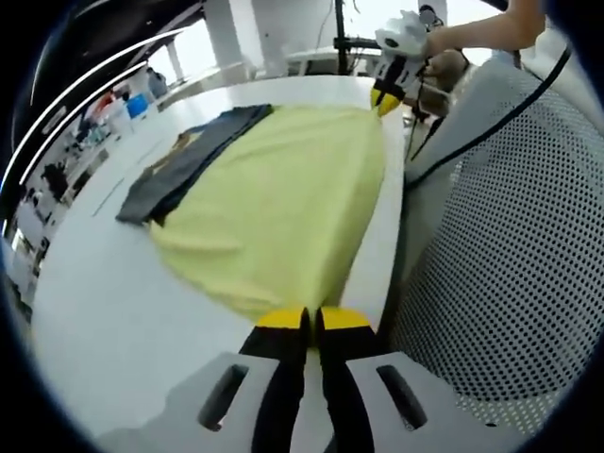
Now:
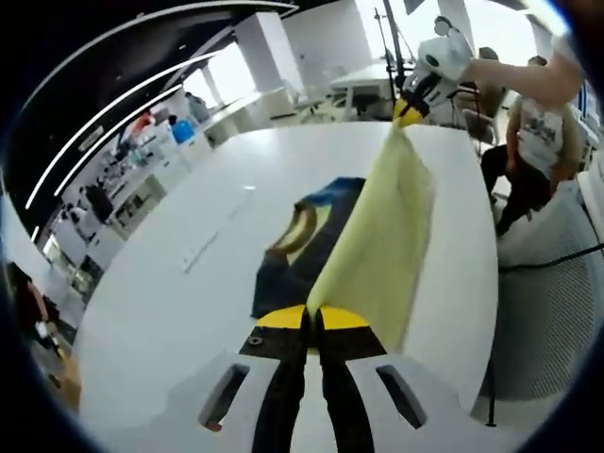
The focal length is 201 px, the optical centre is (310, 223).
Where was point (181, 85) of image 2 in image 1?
[146, 62]
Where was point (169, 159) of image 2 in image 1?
[121, 133]
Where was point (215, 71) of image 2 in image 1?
[180, 47]
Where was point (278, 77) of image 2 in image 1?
[239, 53]
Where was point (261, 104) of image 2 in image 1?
[217, 78]
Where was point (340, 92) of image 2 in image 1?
[295, 65]
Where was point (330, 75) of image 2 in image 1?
[288, 51]
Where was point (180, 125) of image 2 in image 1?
[135, 99]
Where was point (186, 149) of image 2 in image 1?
[138, 123]
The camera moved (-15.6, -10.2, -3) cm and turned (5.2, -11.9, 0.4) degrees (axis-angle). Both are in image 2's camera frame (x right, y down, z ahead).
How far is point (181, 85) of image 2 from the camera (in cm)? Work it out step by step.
Same point in image 1: (146, 62)
Lens distortion: too large to triangulate
Depth ≈ 414.5 cm
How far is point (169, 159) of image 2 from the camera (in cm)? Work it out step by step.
Same point in image 1: (121, 133)
Lens distortion: too large to triangulate
Depth ≈ 171.6 cm
